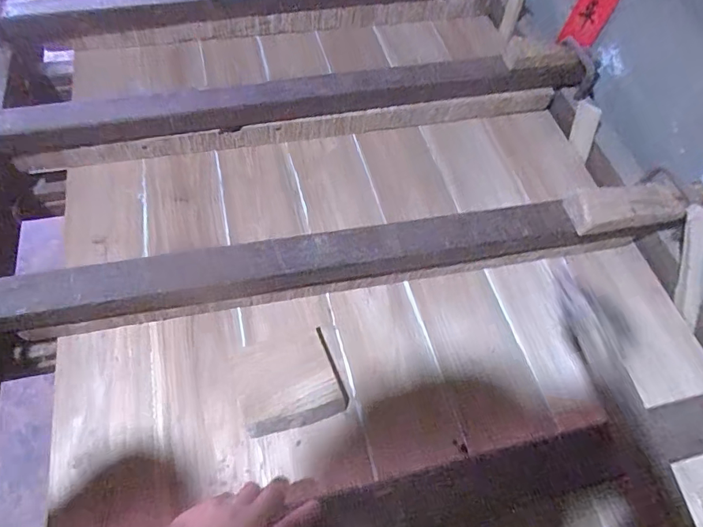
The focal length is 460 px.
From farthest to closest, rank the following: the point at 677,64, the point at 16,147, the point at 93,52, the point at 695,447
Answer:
the point at 93,52
the point at 677,64
the point at 16,147
the point at 695,447

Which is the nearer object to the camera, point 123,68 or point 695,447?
point 695,447

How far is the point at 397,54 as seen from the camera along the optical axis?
46.35 inches

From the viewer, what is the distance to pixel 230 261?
61.7 centimetres

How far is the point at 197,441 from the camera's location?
0.58 m

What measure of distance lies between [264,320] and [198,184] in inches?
13.10

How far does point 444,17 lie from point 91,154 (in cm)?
85.5

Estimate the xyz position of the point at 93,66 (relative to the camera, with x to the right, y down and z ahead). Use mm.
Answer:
(-612, -468, 1049)

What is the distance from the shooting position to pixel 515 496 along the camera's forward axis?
532 millimetres

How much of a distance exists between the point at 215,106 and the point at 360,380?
21.03 inches

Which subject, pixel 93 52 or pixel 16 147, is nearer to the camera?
pixel 16 147

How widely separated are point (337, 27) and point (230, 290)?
2.571 feet

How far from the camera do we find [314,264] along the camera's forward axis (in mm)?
623

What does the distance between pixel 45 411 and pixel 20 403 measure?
69 millimetres

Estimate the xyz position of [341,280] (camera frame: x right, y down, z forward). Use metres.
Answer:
(-0.016, 0.025, 0.681)

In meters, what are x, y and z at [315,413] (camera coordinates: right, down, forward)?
(-0.047, 0.193, 0.595)

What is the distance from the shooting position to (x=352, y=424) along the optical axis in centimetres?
60.8

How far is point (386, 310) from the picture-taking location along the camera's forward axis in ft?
2.28

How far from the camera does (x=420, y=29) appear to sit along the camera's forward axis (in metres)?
1.12

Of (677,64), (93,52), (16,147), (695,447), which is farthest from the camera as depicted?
(93,52)

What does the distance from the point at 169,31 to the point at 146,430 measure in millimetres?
872

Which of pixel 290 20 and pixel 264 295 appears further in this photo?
pixel 290 20

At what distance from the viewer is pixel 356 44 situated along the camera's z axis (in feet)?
3.78
